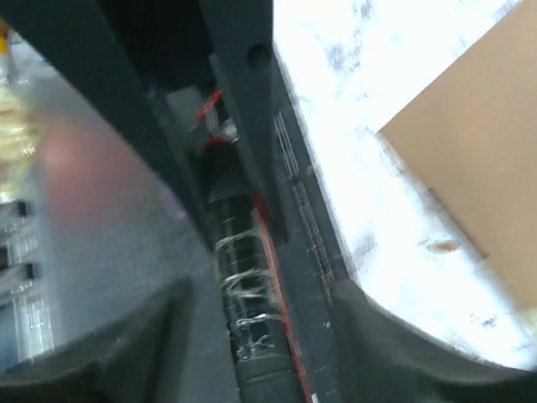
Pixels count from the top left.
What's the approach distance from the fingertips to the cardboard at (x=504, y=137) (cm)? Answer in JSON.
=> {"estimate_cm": 13.1}
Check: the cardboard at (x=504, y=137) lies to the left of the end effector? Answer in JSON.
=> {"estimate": false}
